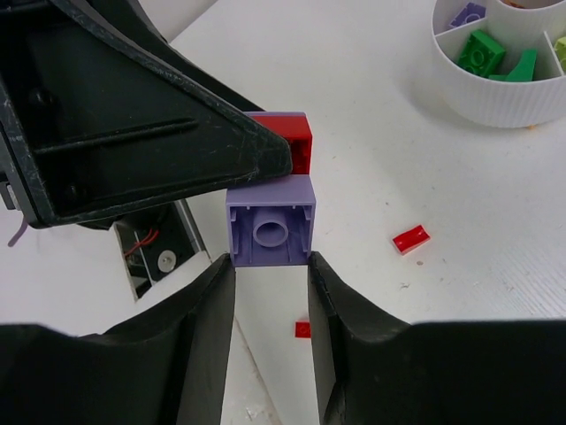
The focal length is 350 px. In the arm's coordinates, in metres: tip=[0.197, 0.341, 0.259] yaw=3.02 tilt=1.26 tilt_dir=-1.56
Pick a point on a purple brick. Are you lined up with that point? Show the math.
Purple brick: at (271, 212)
Where the gripper would land if lowered straight down: (272, 260)
Offset right in the picture ≈ 0.010 m
Offset up in the picture ≈ 0.011 m
Picture right, in the arm's axes = (cos(yaw), sin(yaw)) = (cos(3.02), sin(3.02)) = (-0.993, 0.121)
Picture up, in the arm's axes = (-sin(yaw), cos(yaw)) = (-0.121, -0.993)
Move = offset right × picture right + offset up × picture up = 0.010 × (-0.993, 0.121) + 0.011 × (-0.121, -0.993) = (-0.011, -0.010) m
Goal = tip + move = (0.197, 0.341) + (-0.011, -0.010) = (0.186, 0.331) m
Distance to move = √((-0.011)² + (-0.010)²) = 0.015 m
Lined up (within 0.02 m)? 0.015 < 0.02, so yes
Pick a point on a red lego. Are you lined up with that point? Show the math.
Red lego: at (408, 241)
Where the gripper would land if lowered straight down: (272, 260)
Offset right in the picture ≈ 0.045 m
Offset up in the picture ≈ 0.062 m
Picture right, in the arm's axes = (cos(yaw), sin(yaw)) = (cos(3.02), sin(3.02)) = (-0.993, 0.121)
Picture up, in the arm's axes = (-sin(yaw), cos(yaw)) = (-0.121, -0.993)
Move = offset right × picture right + offset up × picture up = 0.045 × (-0.993, 0.121) + 0.062 × (-0.121, -0.993) = (-0.052, -0.056) m
Goal = tip + move = (0.197, 0.341) + (-0.052, -0.056) = (0.145, 0.285) m
Distance to move = √((-0.052)² + (-0.056)²) = 0.076 m
Lined up (within 0.02 m)? 0.076 ≥ 0.02, so no
